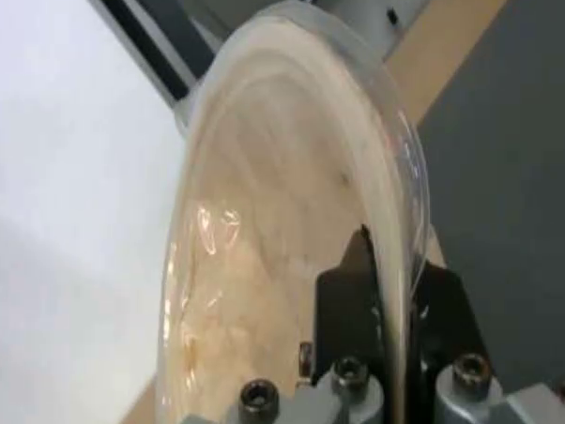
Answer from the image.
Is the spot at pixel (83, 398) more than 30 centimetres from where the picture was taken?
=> yes
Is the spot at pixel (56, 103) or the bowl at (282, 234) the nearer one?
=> the bowl at (282, 234)
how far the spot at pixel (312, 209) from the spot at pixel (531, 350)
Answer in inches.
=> 4.4 inches
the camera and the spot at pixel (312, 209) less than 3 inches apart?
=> no
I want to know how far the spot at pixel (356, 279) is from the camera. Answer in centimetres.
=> 11.8 centimetres
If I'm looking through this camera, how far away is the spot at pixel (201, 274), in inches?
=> 8.3 inches
